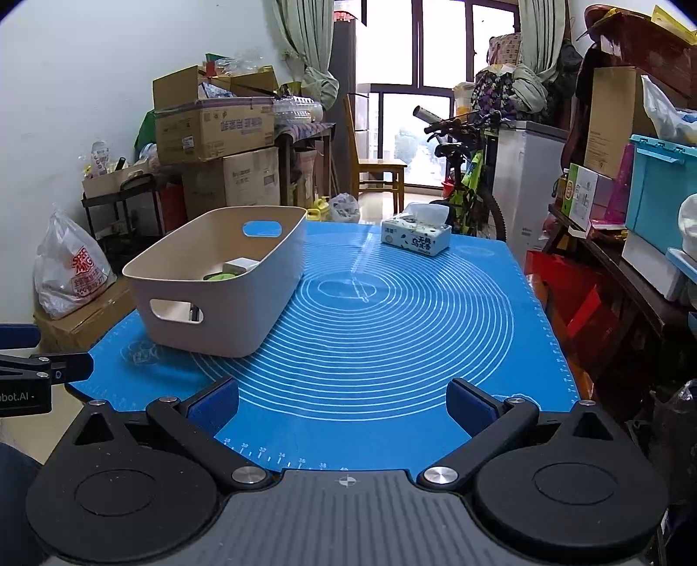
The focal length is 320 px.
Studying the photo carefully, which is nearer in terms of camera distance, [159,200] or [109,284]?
[109,284]

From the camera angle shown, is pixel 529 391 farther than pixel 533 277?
No

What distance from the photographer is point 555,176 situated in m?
1.266

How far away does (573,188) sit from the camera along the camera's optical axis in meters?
0.965

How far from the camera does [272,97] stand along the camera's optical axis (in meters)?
1.224

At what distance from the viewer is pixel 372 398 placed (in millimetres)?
347

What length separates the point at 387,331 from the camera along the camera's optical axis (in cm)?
45.3

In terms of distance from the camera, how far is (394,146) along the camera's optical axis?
310.4 centimetres

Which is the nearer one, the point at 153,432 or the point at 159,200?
the point at 153,432

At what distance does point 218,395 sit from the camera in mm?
111

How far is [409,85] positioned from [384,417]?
338.3cm

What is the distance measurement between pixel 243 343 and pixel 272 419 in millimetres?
107

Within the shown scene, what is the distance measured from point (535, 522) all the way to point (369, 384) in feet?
1.079

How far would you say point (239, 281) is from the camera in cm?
33.3

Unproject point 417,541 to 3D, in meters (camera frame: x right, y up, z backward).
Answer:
(0.011, -0.037, -0.041)

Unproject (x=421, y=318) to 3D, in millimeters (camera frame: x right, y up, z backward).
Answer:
(109, -18, -479)

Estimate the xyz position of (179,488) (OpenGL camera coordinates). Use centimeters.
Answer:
(-3.2, -3.4, -4.9)

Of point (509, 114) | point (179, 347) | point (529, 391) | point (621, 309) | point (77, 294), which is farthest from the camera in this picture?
point (509, 114)

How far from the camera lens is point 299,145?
168.3 cm

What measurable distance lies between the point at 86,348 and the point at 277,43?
2.205 metres

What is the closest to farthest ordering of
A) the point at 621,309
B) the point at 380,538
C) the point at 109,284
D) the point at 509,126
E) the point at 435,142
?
the point at 380,538 < the point at 621,309 < the point at 109,284 < the point at 509,126 < the point at 435,142

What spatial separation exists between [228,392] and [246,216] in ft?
1.757

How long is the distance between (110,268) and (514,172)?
1964mm
